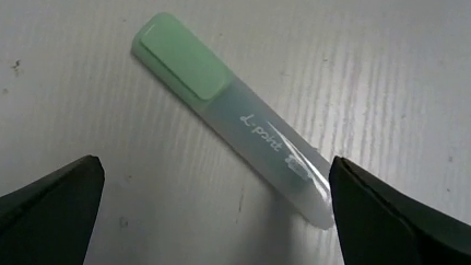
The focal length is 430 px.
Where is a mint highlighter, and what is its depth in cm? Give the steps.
Location: (165, 47)
Endpoints: (224, 140), (261, 101)
Apparent size = sqrt((261 - 224)**2 + (140 - 101)**2) = 54 px
Real size ~ 2.3 cm
Distance from the camera = focal length * real size / apparent size = 430 * 2.3 / 54 = 18.3 cm
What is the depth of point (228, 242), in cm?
18.7
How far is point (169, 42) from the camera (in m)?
0.183
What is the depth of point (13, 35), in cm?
19.9
